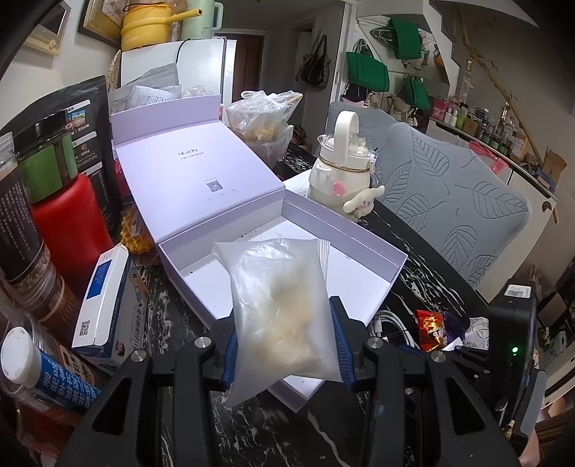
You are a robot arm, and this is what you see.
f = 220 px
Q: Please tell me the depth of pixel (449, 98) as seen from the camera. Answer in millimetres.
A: About 1158 mm
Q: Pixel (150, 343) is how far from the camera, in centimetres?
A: About 18.7 cm
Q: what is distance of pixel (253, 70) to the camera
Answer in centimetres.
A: About 285.0 cm
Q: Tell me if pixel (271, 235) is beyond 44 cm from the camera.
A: No
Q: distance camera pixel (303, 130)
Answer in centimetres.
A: About 231.2 cm
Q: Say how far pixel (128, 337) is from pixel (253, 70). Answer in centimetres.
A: About 405.8 cm
